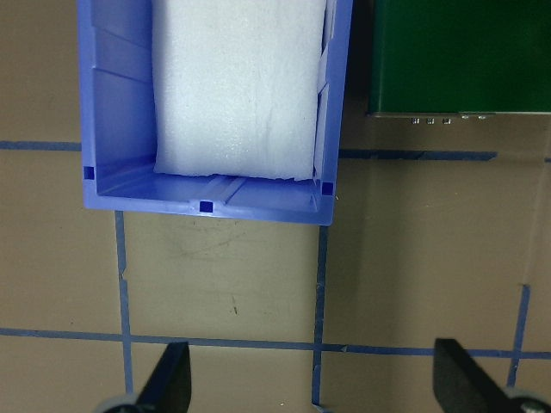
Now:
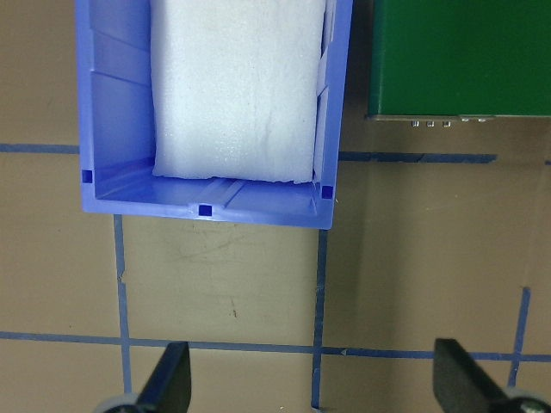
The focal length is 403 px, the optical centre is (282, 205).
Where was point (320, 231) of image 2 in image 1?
[321, 228]
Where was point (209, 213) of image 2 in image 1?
[210, 210]
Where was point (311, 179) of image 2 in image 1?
[311, 176]
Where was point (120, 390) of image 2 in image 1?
[122, 388]
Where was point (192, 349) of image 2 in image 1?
[192, 346]
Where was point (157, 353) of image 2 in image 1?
[158, 350]
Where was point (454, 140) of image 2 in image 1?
[454, 138]
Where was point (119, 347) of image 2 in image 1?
[120, 343]
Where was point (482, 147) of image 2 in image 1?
[482, 145]
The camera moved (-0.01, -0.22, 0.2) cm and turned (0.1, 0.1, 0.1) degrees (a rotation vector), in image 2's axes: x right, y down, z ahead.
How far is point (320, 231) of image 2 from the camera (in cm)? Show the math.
In image 1: (321, 228)
Lens distortion: small
Corrected for the turn = (321, 228) rotated by (-0.1, -0.1, -0.1) degrees = (320, 229)
Disparity in y = 229 - 231 = -2 px, too small to triangulate
Estimated depth: about 47.6 cm
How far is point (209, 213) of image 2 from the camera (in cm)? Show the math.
In image 1: (210, 210)
Lens distortion: small
Corrected for the turn = (210, 210) rotated by (-0.1, -0.1, -0.1) degrees = (209, 211)
Disparity in y = 211 - 213 = -2 px, too small to triangulate
Estimated depth: about 33.0 cm
